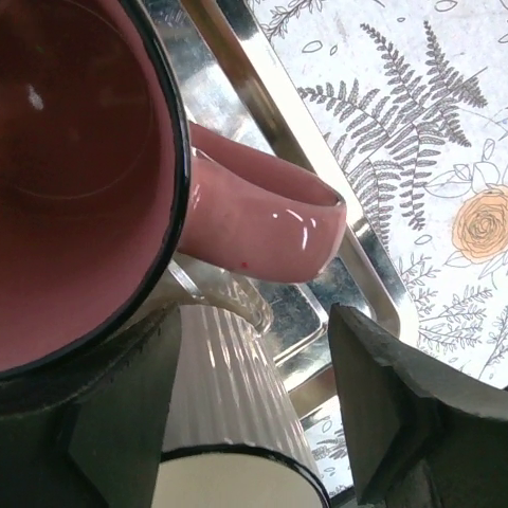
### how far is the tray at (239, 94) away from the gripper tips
about 3.7 in

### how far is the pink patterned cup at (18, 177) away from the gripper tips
about 4.2 in

